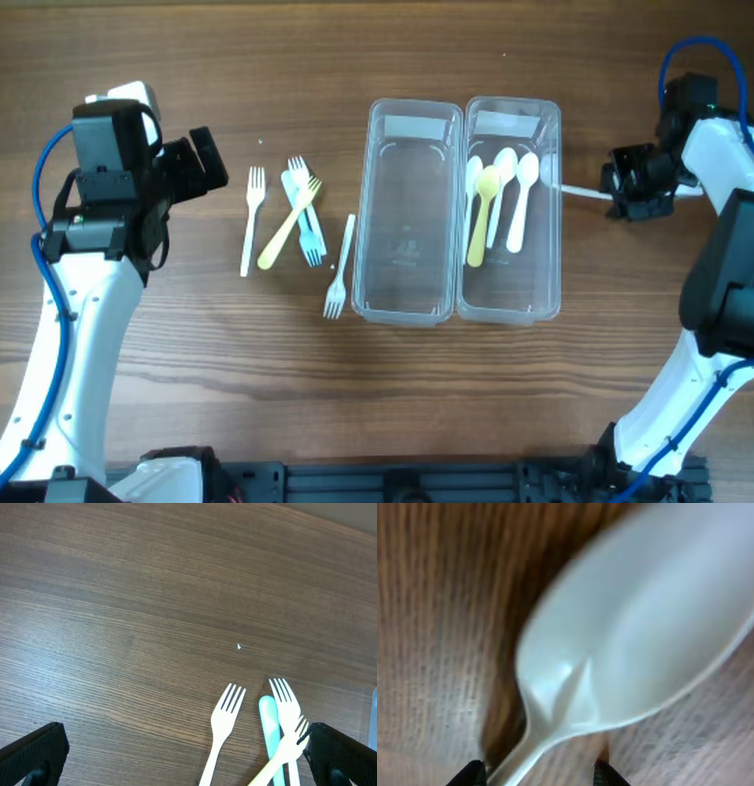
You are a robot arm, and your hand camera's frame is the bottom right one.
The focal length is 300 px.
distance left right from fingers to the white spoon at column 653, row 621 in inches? 1.0 inches to the right
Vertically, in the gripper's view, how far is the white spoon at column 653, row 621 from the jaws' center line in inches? 2.0 inches up
